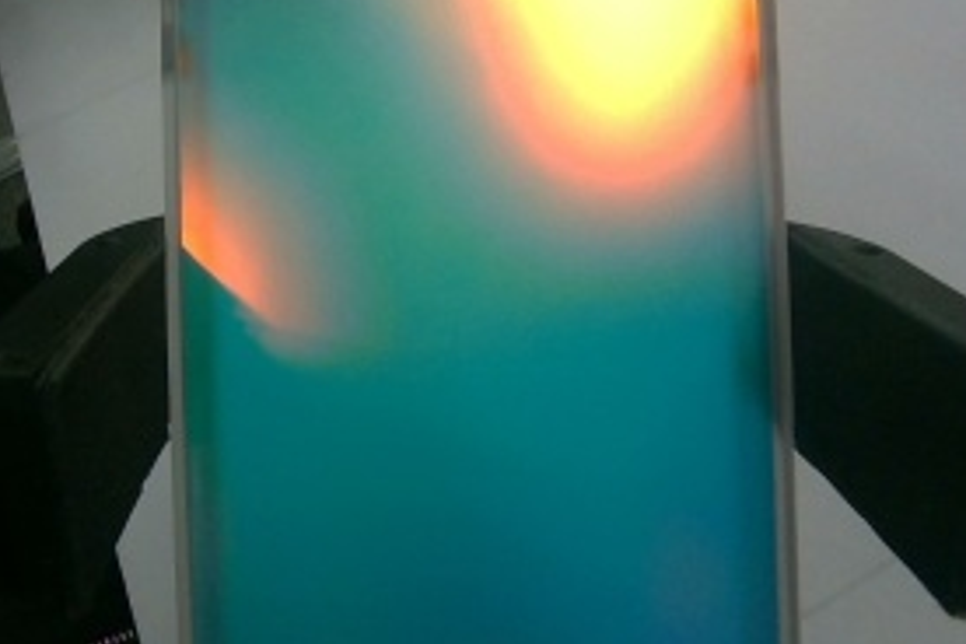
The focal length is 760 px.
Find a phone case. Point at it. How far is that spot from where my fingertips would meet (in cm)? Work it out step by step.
Where the fingertips would meet: pixel (461, 271), depth: about 11.2 cm
Phone case: pixel (474, 264), depth: about 7.8 cm
Ahead = object depth - fingertip depth = 7.8 - 11.2 = -3.4 cm
Right of the fingertips: about -0.1 cm
Down from the fingertips: about -0.3 cm
Total distance = sqrt(ahead^2 + right^2 + down^2) = sqrt((-3.4)^2 + (-0.1)^2 + (-0.3)^2) = 3.4 cm
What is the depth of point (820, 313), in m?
0.08
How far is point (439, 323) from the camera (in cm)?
7.8
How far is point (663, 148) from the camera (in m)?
0.08
